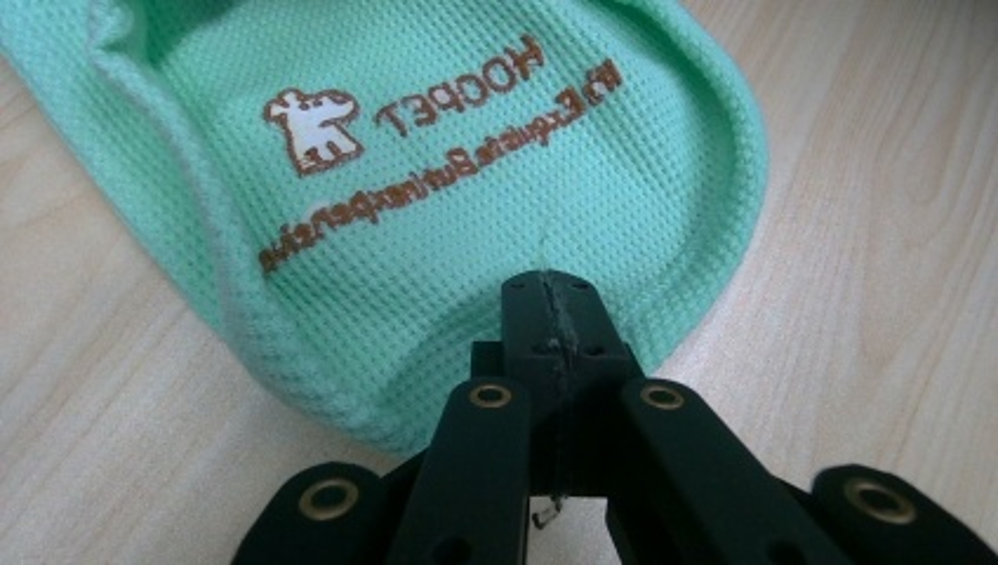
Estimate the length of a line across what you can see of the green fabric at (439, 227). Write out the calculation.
Physical size ≈ 12.0 cm
Edge pixels: (132, 227), (752, 227)
Size in the image = 752 − 132 = 620 px
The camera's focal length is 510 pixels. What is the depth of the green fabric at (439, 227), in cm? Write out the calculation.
Distance from the camera = focal length × physical size ÷ size in the image = 510 × 12.0 ÷ 620 = 9.9 cm
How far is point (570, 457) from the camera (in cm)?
7.6
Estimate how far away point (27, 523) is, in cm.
9.1
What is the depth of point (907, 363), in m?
0.127
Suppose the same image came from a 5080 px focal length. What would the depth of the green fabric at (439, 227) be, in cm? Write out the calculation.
Distance from the camera = focal length × physical size ÷ size in the image = 5080 × 12.0 ÷ 620 = 98.3 cm
